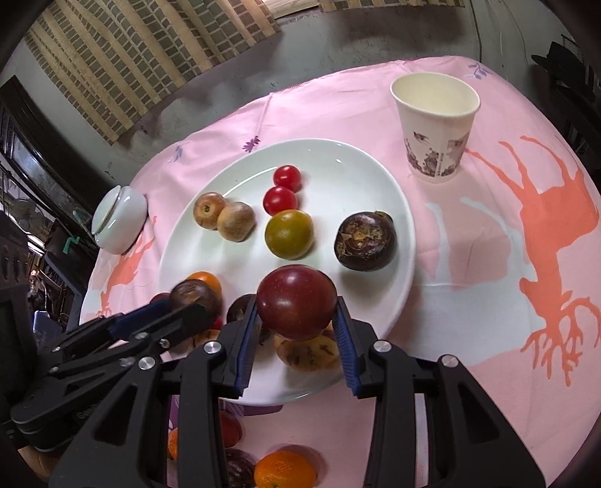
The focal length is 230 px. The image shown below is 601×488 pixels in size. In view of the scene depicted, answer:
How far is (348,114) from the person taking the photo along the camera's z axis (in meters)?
0.260

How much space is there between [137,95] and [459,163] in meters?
1.075

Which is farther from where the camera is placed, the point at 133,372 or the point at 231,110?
the point at 231,110

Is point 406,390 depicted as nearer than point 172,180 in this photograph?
Yes

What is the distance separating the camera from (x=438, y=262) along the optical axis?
0.492 feet

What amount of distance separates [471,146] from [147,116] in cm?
115.5

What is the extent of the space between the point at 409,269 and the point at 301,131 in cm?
23.2

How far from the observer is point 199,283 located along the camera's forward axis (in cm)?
16.3

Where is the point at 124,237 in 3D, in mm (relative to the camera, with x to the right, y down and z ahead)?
(-319, -16, 335)

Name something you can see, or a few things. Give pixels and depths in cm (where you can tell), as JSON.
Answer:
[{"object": "paper cup", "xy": [435, 123], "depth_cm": 11.9}, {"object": "orange", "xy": [283, 469]}, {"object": "dark red plum", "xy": [296, 300], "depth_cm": 9.7}, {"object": "white plate", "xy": [360, 176], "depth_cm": 19.6}, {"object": "lidded white bowl", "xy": [118, 219], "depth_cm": 31.8}]

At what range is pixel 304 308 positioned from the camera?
0.314 ft

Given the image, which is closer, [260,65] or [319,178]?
[319,178]

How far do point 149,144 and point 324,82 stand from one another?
3.283ft

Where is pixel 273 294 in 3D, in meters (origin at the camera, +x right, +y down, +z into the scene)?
(-0.011, 0.022, 0.102)

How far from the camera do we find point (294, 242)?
0.177 meters

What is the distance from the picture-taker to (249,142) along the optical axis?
31.4 centimetres

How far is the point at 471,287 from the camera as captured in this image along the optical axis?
0.424 feet

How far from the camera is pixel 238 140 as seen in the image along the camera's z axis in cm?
33.0
